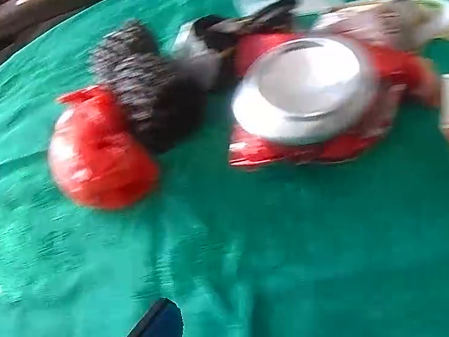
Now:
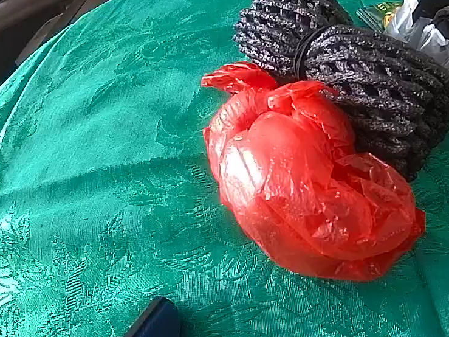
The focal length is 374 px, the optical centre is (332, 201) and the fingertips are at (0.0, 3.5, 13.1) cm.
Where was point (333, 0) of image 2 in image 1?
[142, 36]
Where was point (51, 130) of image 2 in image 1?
out of view
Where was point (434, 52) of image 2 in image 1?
[194, 60]
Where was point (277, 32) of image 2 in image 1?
[104, 64]
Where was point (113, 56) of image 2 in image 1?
[29, 86]
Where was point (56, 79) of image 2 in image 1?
out of view
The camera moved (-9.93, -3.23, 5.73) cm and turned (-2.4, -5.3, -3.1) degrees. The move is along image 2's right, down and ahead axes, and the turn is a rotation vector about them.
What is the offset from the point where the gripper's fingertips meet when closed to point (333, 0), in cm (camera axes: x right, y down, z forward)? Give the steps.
In image 1: (142, 36)
Lens distortion: too large to triangulate
Depth by eye ≈ 15.3 cm
Right of the camera ≈ 0.0 cm
Down from the camera ≈ -9.1 cm
Offset = (right, down, depth) - fingertips = (0.0, -9.1, 15.3) - (0.0, 3.5, 13.1) = (0.0, -12.6, 2.2) cm
Between the fingers? no
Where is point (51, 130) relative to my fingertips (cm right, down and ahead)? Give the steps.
In image 1: out of view, so can't triangulate
Depth by eye ≈ 16.5 cm
Right of the camera ≈ -16.0 cm
Down from the camera ≈ -4.0 cm
Offset = (right, down, depth) - fingertips = (-16.0, -4.0, 16.5) - (0.0, 3.5, 13.1) = (-16.0, -7.5, 3.4) cm
Between the fingers? no
